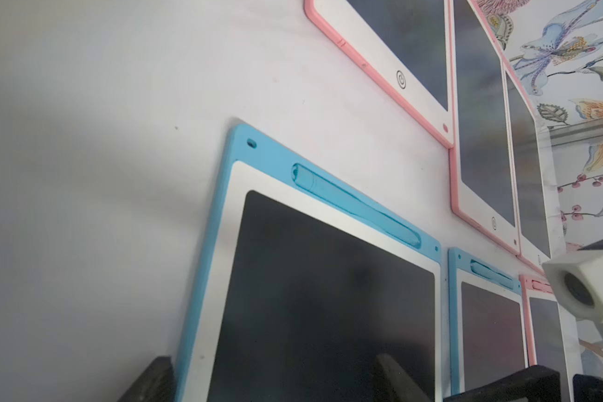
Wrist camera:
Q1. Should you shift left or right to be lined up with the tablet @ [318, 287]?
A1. Right

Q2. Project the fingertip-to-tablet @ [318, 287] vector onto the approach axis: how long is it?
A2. 46 mm

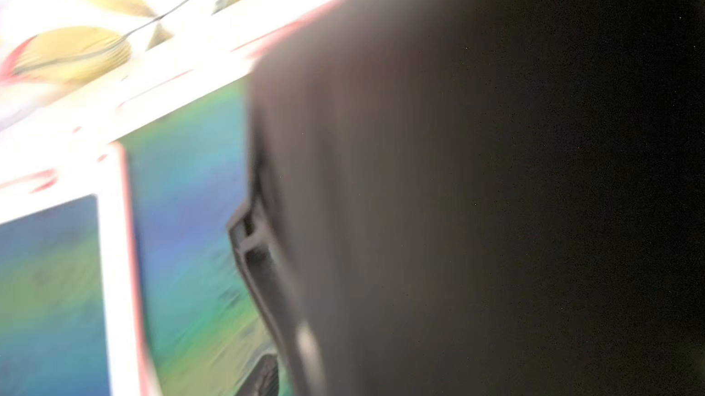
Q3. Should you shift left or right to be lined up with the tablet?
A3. Left

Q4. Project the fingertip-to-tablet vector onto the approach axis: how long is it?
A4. 22 mm

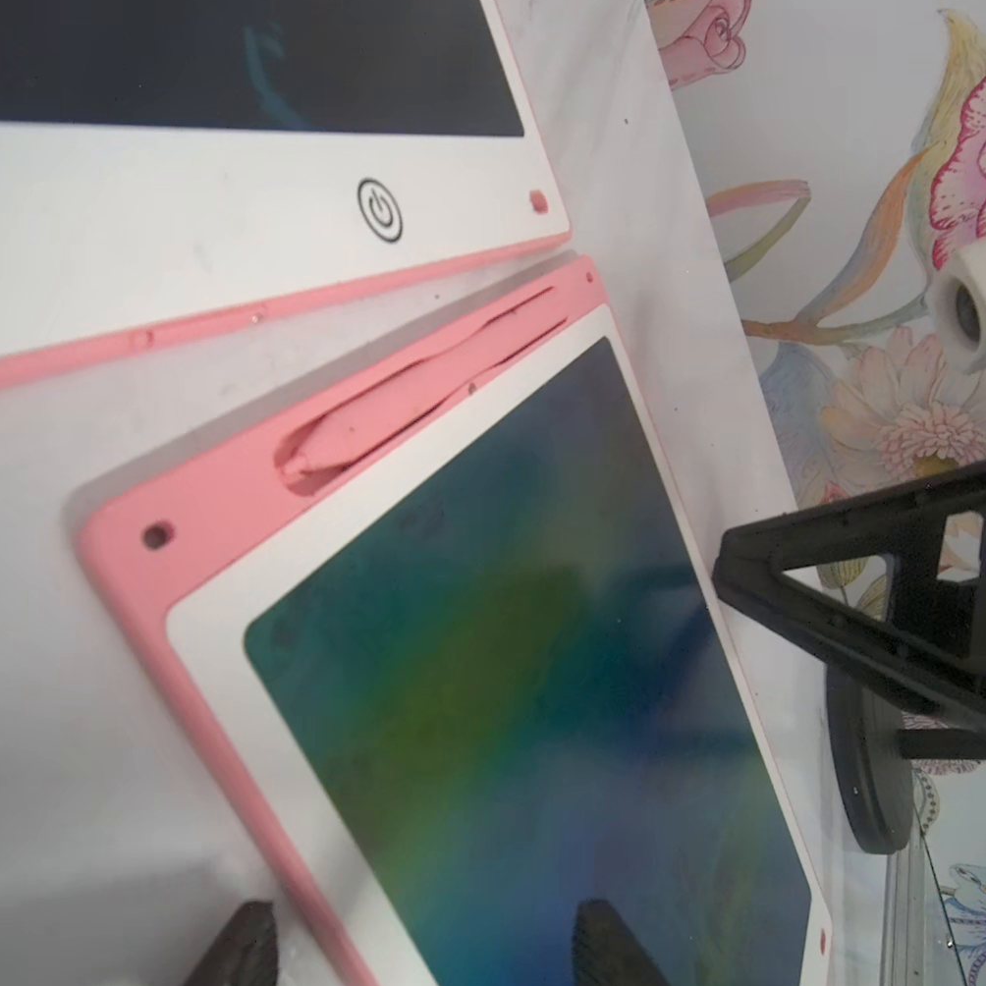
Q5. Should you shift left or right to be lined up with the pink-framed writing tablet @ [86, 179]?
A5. Left

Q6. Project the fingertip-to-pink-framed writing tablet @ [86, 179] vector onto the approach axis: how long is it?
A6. 44 mm

